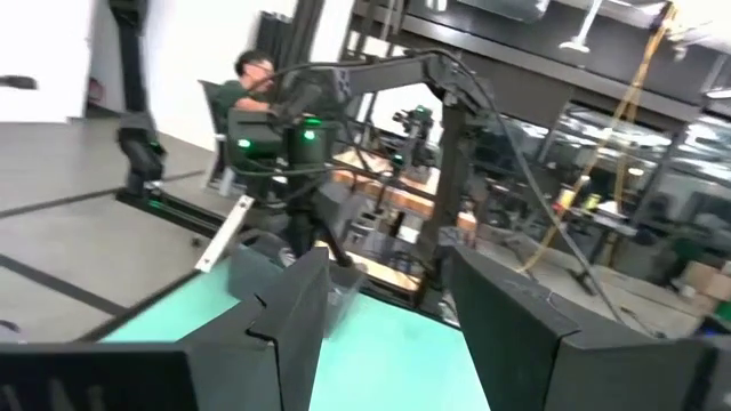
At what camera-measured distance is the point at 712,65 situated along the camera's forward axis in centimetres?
351.1

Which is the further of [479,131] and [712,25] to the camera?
[712,25]

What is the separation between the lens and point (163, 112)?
3.859 metres

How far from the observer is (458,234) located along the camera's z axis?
621 mm

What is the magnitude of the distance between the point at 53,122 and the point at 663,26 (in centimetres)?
557.3

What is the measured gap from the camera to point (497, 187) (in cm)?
384.5

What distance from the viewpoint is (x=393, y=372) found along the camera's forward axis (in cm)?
47.6

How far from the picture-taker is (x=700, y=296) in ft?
12.773

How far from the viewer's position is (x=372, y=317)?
579 mm

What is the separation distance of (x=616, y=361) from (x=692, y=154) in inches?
197.56

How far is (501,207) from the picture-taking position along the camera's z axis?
4.039 metres

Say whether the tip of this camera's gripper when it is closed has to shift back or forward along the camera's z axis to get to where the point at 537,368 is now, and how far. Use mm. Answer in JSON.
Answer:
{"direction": "back", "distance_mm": 43}

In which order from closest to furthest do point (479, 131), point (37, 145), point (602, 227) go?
1. point (479, 131)
2. point (37, 145)
3. point (602, 227)

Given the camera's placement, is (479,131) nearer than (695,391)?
No

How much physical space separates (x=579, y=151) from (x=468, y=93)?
3983 millimetres

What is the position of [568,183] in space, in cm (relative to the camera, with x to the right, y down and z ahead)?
(189.1, -17.1, 340.5)

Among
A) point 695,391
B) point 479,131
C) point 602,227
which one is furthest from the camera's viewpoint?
point 602,227

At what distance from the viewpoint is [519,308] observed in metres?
0.071

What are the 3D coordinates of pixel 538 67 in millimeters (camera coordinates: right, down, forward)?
(1786, -1366, 3756)

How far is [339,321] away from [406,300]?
16.9 cm

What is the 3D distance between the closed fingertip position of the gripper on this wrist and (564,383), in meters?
0.056

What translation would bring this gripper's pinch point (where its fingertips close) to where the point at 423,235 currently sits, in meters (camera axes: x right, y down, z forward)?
(0.095, 0.041, 0.546)

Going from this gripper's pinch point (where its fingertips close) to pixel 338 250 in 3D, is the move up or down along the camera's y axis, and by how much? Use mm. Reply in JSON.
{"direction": "down", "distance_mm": 64}

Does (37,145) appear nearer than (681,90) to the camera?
Yes

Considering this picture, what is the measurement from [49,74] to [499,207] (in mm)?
4347

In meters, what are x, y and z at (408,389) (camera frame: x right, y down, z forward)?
(0.055, 0.233, 0.456)

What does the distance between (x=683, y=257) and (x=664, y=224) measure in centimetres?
45.5
